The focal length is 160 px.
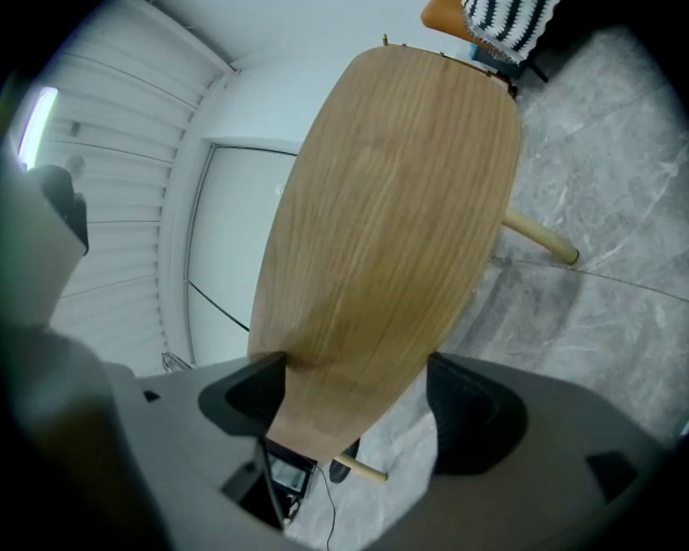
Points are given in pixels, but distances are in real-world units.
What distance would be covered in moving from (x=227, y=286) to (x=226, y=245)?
1.546 feet

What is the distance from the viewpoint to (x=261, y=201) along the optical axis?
1339 millimetres

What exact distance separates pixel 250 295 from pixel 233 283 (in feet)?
0.953

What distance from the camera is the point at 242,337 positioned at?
68.20 inches

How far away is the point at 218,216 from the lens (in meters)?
1.518

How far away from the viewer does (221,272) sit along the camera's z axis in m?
1.630

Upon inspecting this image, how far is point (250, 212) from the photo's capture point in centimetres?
138.7

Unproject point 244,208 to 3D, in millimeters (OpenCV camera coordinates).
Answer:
(-1046, -681, 1397)

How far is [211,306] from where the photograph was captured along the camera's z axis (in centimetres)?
181.9

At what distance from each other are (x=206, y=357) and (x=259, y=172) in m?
3.194

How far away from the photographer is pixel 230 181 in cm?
140.0

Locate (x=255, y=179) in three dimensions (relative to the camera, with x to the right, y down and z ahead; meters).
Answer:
(-0.912, -0.944, 1.318)

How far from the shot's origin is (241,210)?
1.413 meters

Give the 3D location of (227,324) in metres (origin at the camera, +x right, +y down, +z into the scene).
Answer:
(-1.576, 0.623, 1.777)

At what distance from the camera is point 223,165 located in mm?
1403
